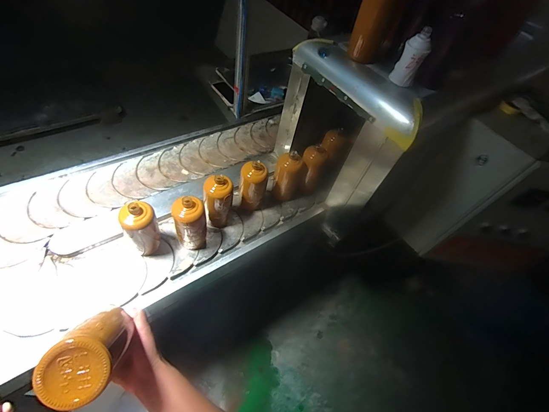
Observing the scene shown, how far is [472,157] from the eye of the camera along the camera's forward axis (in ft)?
2.57

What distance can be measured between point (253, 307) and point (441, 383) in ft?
3.02

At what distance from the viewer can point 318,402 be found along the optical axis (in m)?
1.24

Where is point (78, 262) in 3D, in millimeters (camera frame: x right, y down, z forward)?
(-522, 151, 765)

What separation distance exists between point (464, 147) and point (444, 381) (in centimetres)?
111.3

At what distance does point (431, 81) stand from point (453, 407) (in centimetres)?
134.4

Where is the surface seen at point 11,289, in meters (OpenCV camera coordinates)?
(-0.643, 0.204, 0.701)

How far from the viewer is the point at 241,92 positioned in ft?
3.86

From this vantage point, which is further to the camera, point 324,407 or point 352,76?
point 324,407

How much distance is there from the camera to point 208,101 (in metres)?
2.17

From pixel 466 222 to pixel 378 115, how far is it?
0.48 metres

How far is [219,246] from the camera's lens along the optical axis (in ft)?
2.78

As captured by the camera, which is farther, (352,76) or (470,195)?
(470,195)

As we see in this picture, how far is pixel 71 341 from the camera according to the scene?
330 millimetres

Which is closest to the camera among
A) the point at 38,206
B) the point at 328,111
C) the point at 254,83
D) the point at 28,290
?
the point at 28,290

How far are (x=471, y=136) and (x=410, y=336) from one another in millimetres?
1069

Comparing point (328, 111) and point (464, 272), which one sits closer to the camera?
point (328, 111)

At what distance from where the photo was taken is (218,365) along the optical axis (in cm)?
121.3

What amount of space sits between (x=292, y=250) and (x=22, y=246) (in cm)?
92.4

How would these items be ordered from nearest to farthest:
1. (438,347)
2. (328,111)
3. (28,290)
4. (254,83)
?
(28,290) → (328,111) → (438,347) → (254,83)

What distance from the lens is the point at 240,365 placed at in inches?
49.65

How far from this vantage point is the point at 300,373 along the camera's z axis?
1290 millimetres

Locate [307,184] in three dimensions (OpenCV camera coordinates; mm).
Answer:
(118, -76, 1012)
